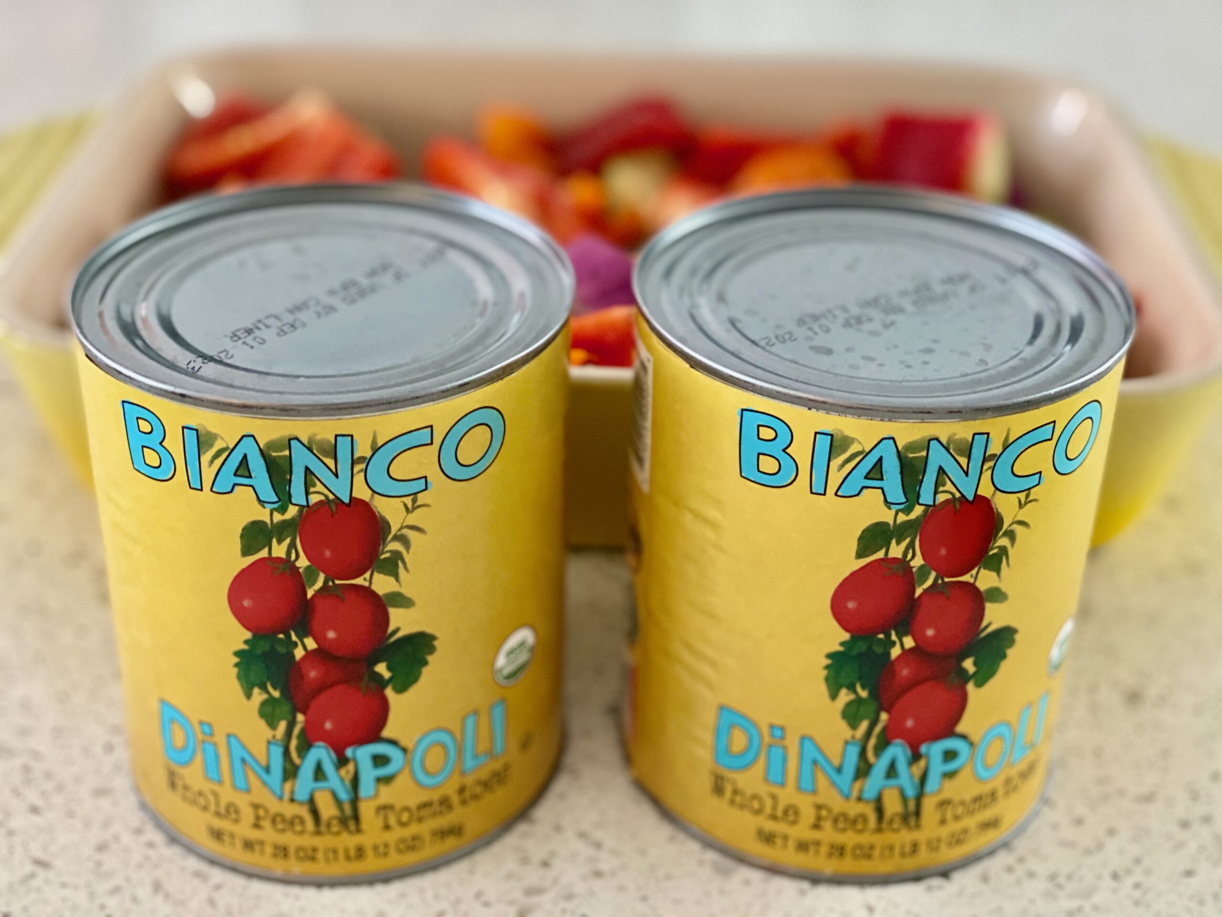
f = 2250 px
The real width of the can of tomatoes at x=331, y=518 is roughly 9.2 centimeters.
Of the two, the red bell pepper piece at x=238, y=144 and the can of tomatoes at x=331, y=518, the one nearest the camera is the can of tomatoes.
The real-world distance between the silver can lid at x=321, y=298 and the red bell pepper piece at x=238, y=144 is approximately 22.6 centimeters.
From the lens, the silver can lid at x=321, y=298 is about 46.5 centimeters away.
